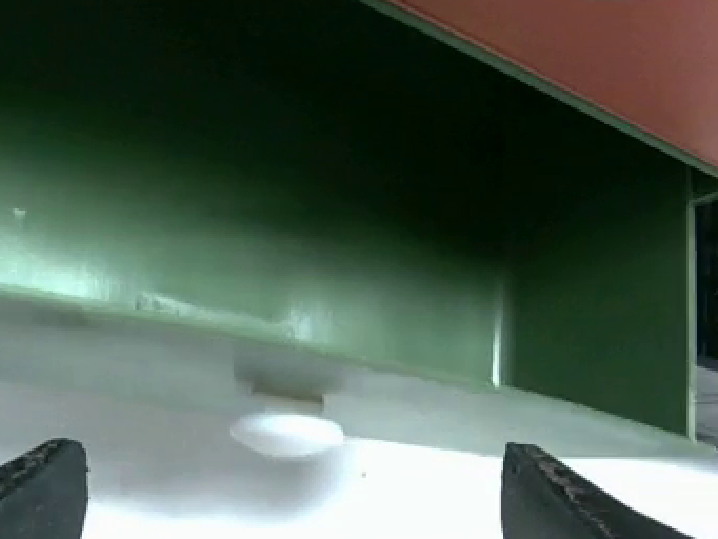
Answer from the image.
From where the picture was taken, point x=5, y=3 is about 18.5 centimeters away.
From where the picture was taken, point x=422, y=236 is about 23.6 centimeters away.
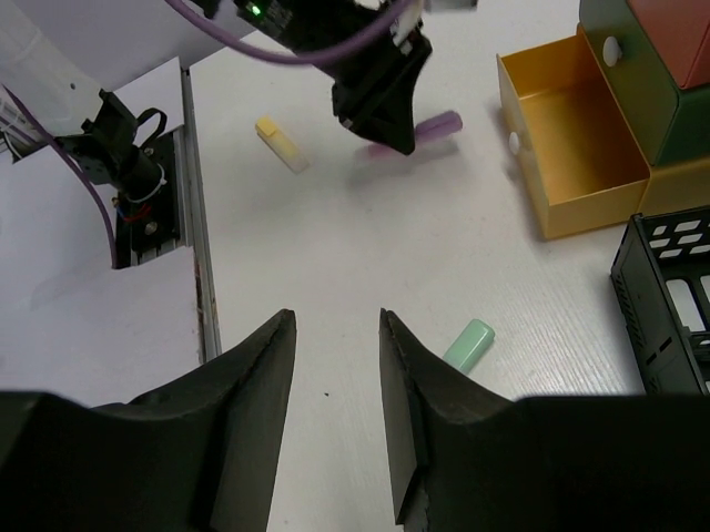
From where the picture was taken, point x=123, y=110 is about 52.1 centimeters away.
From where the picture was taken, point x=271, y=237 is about 51.5 centimeters away.
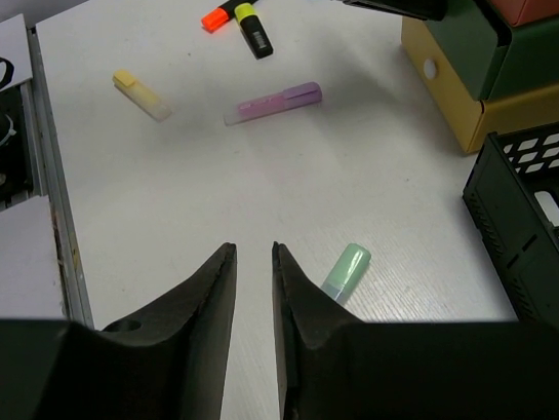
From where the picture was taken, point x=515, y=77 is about 31.8 centimeters away.
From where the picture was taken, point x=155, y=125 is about 50.4 centimeters away.
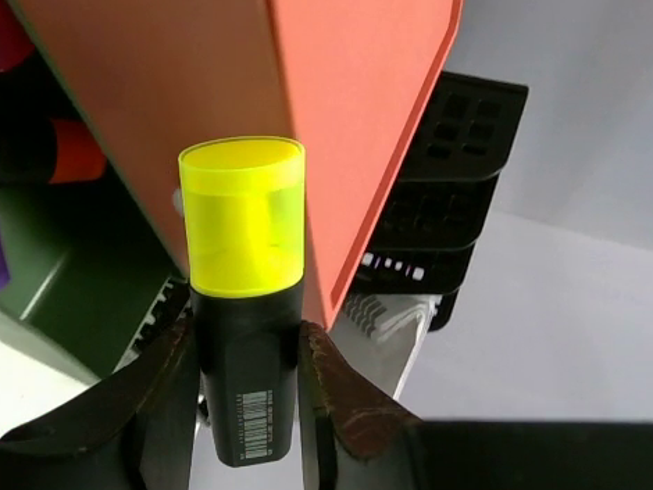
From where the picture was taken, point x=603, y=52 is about 48.0 centimeters away.
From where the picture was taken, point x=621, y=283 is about 78.6 centimeters away.
